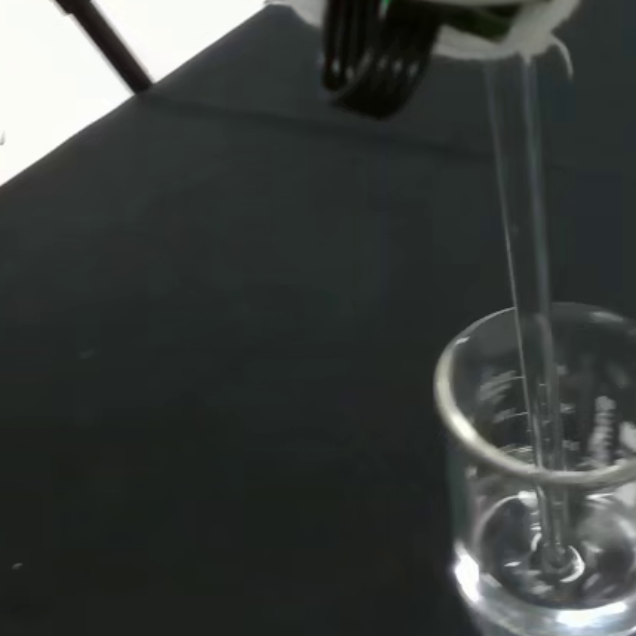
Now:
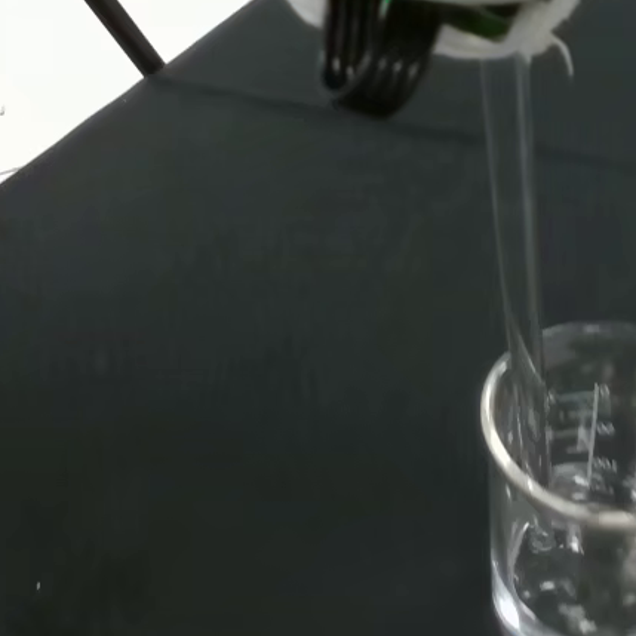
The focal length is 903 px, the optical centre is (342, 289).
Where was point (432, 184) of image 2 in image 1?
[411, 193]
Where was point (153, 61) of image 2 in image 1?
[143, 80]
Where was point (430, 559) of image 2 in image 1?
[399, 542]
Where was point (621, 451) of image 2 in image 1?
[581, 430]
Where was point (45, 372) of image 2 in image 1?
[29, 369]
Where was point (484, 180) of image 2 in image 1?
[461, 189]
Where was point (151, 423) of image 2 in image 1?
[132, 416]
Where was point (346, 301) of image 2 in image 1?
[325, 302]
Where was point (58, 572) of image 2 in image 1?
[36, 556]
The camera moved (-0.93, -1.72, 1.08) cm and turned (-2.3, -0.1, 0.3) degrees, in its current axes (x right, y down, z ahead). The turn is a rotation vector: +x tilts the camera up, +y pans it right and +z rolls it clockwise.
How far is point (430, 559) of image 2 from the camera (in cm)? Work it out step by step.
In image 1: (399, 542)
Lens distortion: small
Without the rotation = (399, 542) rotated by (2.3, 0.1, -0.3) degrees = (401, 503)
Disparity in y = 503 - 559 = -56 px
Pixels from centre = 503 - 289 = 214 px
Depth = (focal length * move down - pixels from centre * move ahead) / disparity = (903 * (-1.72) - 214 * 1.08) / (-56) = (-1553.16 - 231.12) / (-56) = -1784.28 / (-56) = 31.9 cm
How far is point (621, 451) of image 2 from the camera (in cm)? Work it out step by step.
In image 1: (581, 430)
Lens distortion: small
Without the rotation = (581, 430) rotated by (2.3, 0.1, -0.3) degrees = (582, 392)
Disparity in y = 392 - 451 = -59 px
Pixels from centre = 392 - 289 = 103 px
Depth = (focal length * move down - pixels from centre * move ahead) / disparity = (903 * (-1.72) - 103 * 1.08) / (-59) = (-1553.16 - 111.24) / (-59) = -1664.4 / (-59) = 28.2 cm
